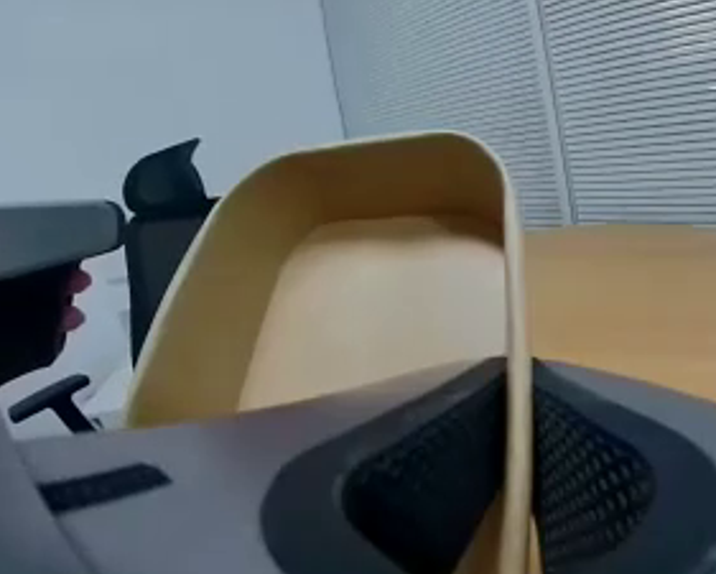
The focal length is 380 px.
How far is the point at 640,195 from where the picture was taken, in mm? about 759 millimetres
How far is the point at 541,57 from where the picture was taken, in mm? about 810 millimetres
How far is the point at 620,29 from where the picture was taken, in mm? about 606 millimetres
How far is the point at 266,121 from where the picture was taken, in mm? about 1716 millimetres
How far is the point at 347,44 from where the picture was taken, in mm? about 1532 millimetres
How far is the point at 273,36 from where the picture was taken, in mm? about 1638 millimetres
